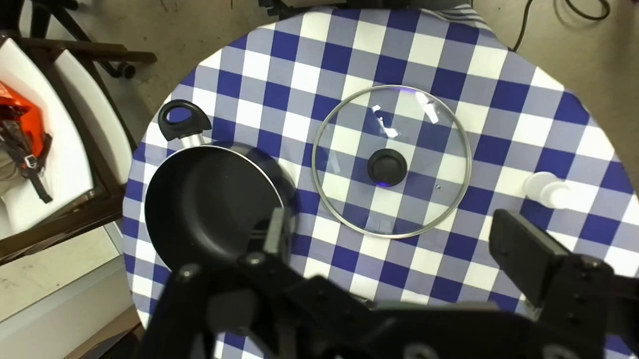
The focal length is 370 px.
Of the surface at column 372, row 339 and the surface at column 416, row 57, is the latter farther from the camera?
Yes
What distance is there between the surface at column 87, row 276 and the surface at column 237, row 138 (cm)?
139.2 centimetres
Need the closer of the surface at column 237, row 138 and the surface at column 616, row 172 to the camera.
The surface at column 616, row 172, I think.
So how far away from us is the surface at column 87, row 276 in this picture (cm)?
Around 160.6 centimetres.
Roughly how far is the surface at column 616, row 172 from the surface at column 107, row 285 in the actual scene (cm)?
Close to 180.0 centimetres.
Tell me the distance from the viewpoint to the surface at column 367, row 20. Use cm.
Its depth is about 54.4 centimetres.
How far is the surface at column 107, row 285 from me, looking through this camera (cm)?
161.0 centimetres or so.
